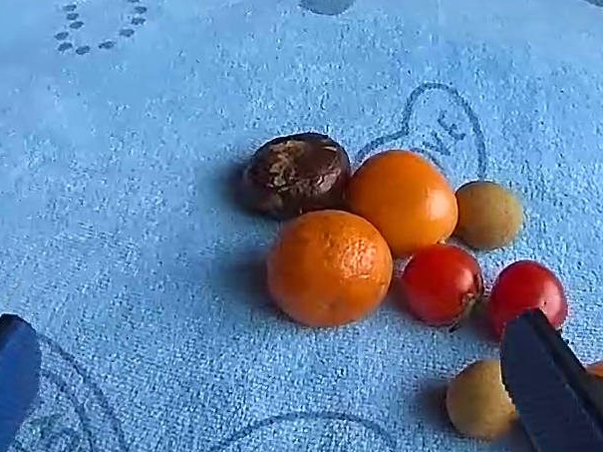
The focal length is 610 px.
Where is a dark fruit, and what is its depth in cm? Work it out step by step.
Position in the image: (295, 175)
Opposite edges: (242, 187), (348, 163)
Size in the image = √((348 - 242)² + (187 - 163)²) = 109 px
Actual size ≈ 4.0 cm
Depth = focal length × actual size / size in the image = 610 × 4.0 / 109 = 22.4 cm
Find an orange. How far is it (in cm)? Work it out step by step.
Position in the image: (328, 264)
Opposite edges: (266, 267), (392, 267)
Size in the image = 392 - 266 = 126 px
Actual size ≈ 3.9 cm
Depth = focal length × actual size / size in the image = 610 × 3.9 / 126 = 18.9 cm
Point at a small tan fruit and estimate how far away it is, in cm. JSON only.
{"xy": [477, 400], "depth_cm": 16.0}
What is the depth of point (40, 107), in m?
0.270
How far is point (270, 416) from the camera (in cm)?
17.5
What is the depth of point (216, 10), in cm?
33.6
